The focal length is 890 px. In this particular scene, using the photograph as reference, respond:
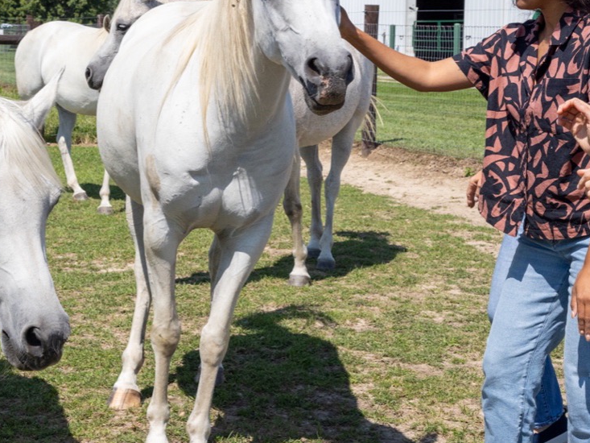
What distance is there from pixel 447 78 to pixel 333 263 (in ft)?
12.7

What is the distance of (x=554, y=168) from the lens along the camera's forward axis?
282 cm

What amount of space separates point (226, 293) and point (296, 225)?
3.09 meters

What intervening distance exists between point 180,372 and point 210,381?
1.19 meters

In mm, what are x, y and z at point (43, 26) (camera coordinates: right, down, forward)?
(-2937, -2274, 10289)

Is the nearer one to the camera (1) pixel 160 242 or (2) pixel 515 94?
(2) pixel 515 94

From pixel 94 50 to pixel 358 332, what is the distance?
536 centimetres

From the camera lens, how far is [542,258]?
9.58 ft

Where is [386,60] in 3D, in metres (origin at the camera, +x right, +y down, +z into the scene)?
(0.33, -0.57, 3.21)

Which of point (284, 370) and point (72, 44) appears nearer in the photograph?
point (284, 370)

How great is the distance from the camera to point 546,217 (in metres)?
2.82

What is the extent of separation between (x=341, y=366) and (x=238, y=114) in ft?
6.42

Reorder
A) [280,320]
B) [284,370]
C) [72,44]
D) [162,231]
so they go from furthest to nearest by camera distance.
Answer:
[72,44]
[280,320]
[284,370]
[162,231]

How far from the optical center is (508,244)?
10.2 feet

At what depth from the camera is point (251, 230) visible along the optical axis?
3523mm

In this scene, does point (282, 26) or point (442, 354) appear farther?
point (442, 354)

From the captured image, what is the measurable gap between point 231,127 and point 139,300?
58.3 inches

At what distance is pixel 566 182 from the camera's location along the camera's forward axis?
2.80 m

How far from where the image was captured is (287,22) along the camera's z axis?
287 cm

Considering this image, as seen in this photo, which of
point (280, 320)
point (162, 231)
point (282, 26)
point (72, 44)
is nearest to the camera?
point (282, 26)

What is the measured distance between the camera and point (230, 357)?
495 cm

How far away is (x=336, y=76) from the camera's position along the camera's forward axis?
2.71 m

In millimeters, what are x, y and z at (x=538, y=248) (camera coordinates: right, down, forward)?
(780, 87, 2926)
